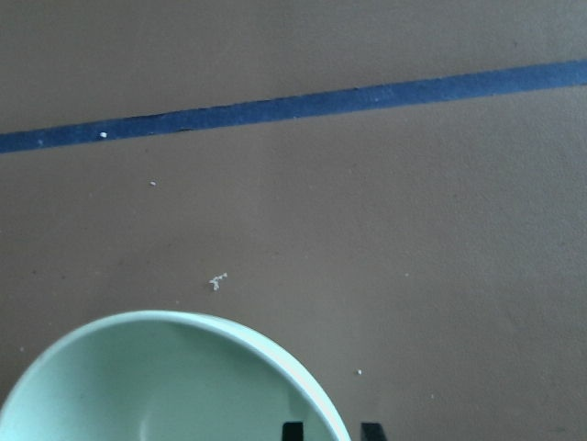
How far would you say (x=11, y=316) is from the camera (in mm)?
212

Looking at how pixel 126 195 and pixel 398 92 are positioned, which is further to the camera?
pixel 126 195

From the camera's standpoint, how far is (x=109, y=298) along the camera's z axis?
0.666 ft

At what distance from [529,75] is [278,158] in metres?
0.108

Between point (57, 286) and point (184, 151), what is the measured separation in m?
0.093

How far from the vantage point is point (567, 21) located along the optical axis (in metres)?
0.169

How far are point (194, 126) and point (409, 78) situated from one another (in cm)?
9.8

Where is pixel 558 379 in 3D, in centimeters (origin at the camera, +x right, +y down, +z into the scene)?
(10.4, 6.3, 16.7)

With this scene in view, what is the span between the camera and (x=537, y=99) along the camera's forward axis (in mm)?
170

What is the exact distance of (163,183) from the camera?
19.9cm

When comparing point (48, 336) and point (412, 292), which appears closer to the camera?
point (412, 292)

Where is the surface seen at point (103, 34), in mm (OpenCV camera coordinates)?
(-93, -90, 207)

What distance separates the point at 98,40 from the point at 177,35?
4.1 centimetres

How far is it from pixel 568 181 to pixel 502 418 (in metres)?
0.098

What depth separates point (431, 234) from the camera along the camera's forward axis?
0.580 ft

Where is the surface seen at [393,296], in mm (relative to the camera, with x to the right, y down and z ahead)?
(42, 33, 179)

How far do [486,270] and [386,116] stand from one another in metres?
0.076

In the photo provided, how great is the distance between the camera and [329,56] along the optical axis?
0.186 metres

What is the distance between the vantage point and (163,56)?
0.201 m

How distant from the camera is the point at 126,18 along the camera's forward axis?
20.5 cm
